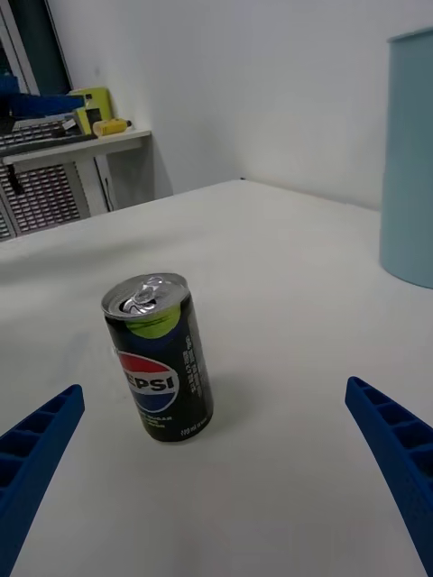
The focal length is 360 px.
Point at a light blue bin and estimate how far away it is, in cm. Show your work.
Position in the image: (406, 235)
Edges: (406, 34), (406, 280)
Apparent size = 280 - 34 = 246 px
Physical size ~ 22.0 cm
Depth = focal length * physical size / apparent size = 360 * 22.0 / 246 = 32.2 cm
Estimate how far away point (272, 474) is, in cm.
20.8
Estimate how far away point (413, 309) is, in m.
0.329
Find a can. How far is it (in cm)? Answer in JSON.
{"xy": [153, 331], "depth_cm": 19.2}
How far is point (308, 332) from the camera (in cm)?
32.3
